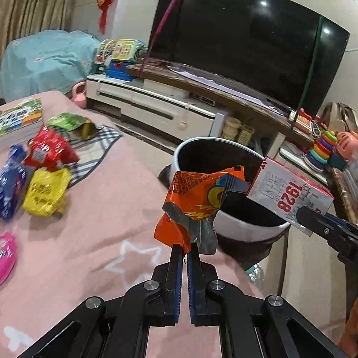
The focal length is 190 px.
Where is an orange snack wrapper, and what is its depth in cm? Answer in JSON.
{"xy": [196, 202], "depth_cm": 11.8}
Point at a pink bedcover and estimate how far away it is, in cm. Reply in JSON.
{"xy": [93, 226], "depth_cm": 19.1}
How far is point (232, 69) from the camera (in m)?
0.91
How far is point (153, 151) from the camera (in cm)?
113.7
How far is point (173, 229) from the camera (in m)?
0.12
